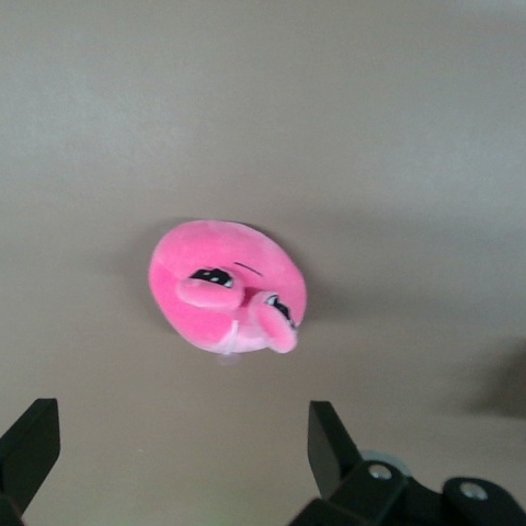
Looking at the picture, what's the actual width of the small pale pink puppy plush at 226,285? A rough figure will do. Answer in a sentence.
My estimate is 181 millimeters.
